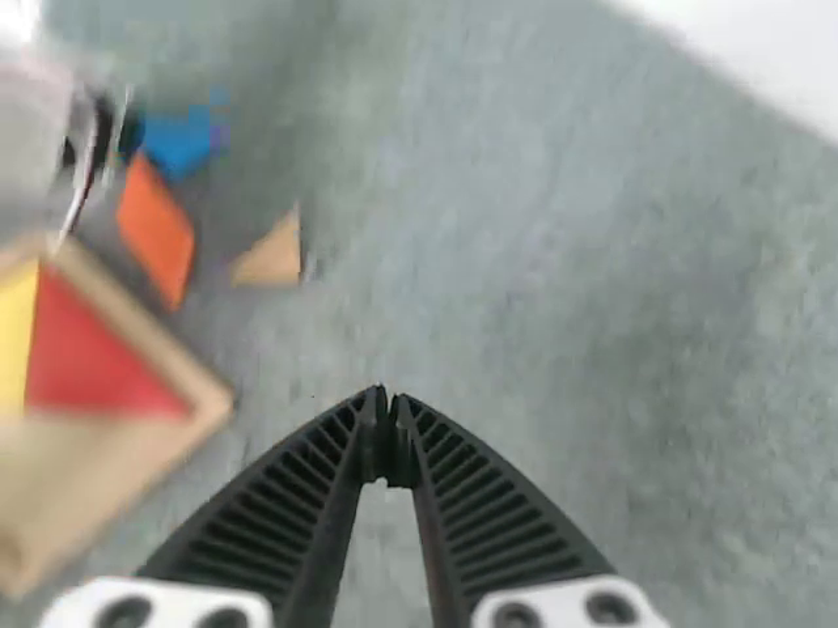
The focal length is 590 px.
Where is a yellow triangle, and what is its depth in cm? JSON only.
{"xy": [18, 287], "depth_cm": 25.9}
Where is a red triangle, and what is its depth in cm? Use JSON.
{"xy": [83, 366], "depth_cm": 25.9}
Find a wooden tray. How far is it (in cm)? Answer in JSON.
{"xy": [73, 470], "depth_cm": 26.0}
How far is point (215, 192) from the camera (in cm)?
28.7
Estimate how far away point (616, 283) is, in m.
0.32
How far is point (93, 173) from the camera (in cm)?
27.9
